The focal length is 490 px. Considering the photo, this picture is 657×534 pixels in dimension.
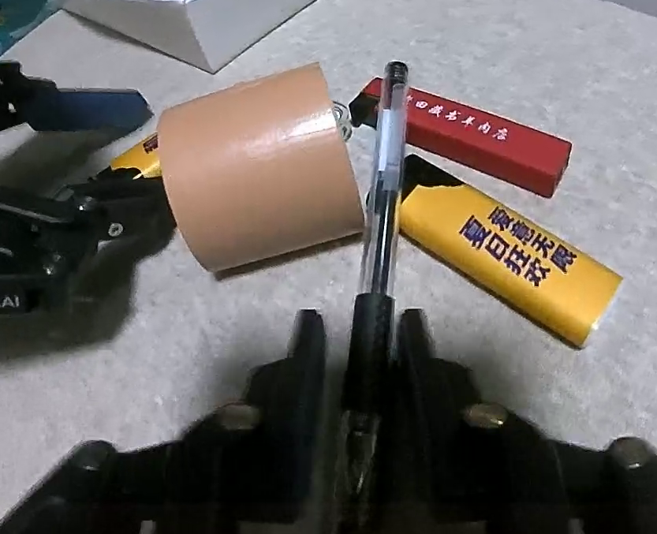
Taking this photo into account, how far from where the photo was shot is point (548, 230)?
138 millimetres

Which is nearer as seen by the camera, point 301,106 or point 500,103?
point 301,106

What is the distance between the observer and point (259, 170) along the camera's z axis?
0.381 ft

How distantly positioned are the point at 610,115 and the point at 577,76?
0.025 metres

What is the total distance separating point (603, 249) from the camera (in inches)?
5.13

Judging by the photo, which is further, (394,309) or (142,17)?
(142,17)

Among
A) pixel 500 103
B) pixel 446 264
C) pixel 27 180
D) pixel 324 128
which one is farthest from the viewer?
pixel 27 180

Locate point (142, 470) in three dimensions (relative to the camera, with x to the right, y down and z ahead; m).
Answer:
(-0.030, 0.034, 0.071)

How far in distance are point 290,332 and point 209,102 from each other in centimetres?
6.8

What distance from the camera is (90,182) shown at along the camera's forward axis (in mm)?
138

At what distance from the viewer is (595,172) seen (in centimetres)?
14.5

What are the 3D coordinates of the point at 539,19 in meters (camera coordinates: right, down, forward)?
(0.100, -0.115, 0.192)

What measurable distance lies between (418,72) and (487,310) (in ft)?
0.355

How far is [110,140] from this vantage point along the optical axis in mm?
206

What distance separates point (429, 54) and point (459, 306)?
0.388 ft

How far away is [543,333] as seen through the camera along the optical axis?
123 millimetres

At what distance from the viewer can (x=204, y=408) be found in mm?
131

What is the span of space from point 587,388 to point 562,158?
0.071 metres

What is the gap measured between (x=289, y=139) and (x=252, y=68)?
0.117m

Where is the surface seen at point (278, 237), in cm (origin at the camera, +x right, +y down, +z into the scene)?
(-1.3, -0.8, 12.9)

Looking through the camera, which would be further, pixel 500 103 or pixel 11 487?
pixel 500 103

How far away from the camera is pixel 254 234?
0.126m

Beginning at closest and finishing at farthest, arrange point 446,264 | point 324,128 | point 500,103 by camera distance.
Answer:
point 324,128, point 446,264, point 500,103
